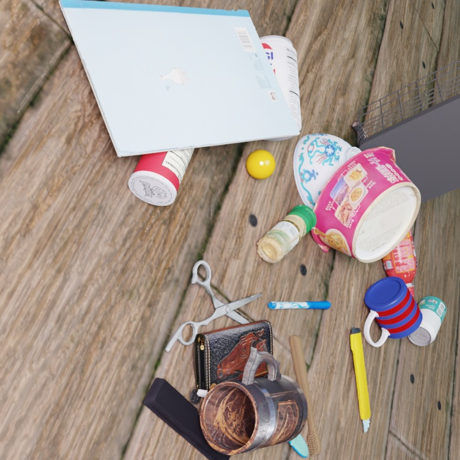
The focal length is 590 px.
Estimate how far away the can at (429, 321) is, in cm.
112.2
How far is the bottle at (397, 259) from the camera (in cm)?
106.7
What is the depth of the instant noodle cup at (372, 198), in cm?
88.4
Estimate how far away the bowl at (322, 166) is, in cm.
92.9
